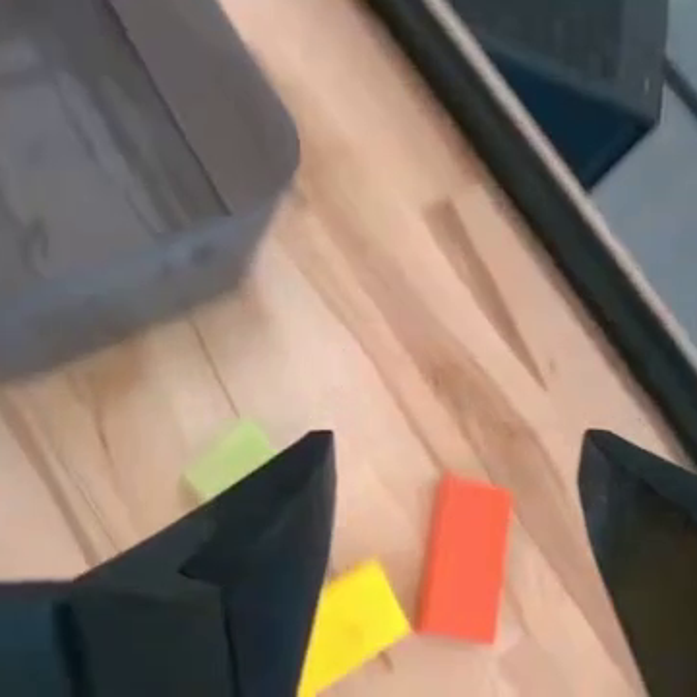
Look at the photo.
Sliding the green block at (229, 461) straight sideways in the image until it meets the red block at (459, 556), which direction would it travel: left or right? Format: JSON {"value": "right"}
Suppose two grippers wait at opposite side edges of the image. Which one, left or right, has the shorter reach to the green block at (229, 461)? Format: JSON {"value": "left"}
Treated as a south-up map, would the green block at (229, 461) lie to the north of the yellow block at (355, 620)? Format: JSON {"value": "no"}
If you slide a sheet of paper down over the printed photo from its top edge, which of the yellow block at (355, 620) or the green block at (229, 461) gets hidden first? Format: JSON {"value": "the green block"}
